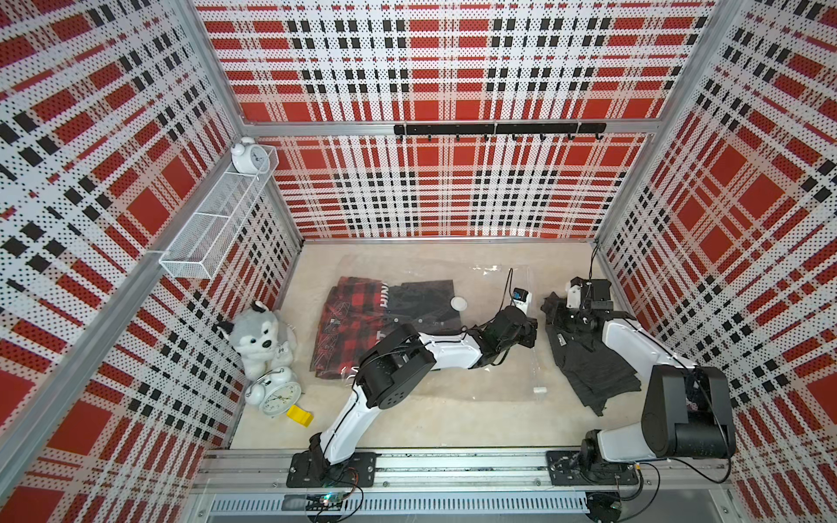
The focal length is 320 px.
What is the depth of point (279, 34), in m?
0.756
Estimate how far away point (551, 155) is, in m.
1.013
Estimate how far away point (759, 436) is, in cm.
67.0
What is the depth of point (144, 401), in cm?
61.8
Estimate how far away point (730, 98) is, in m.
0.727
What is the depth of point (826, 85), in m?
0.549
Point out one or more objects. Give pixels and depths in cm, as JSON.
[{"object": "grey white husky plush", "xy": [263, 341], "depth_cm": 78.4}, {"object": "aluminium base rail", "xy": [408, 484], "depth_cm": 74.5}, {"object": "yellow small block", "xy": [305, 418], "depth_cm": 80.8}, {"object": "white wire mesh shelf", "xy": [197, 251], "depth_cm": 69.3}, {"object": "green circuit board", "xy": [331, 501], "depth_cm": 70.8}, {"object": "white alarm clock on shelf", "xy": [247, 156], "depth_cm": 81.0}]
